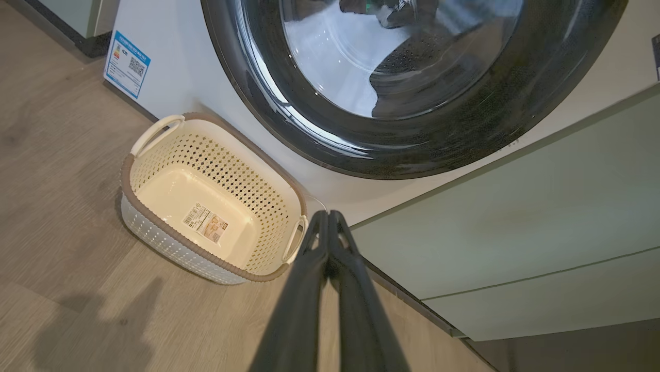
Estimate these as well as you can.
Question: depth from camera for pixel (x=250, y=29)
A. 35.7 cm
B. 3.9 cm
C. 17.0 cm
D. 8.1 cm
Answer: A.

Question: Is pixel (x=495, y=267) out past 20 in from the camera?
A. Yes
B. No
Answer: A.

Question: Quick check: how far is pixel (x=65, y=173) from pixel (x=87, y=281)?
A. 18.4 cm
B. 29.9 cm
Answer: A.

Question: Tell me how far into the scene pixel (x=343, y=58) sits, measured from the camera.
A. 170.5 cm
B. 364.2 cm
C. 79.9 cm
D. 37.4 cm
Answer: D.

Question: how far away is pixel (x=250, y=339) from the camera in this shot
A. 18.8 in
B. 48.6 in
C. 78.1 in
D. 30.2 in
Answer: A.

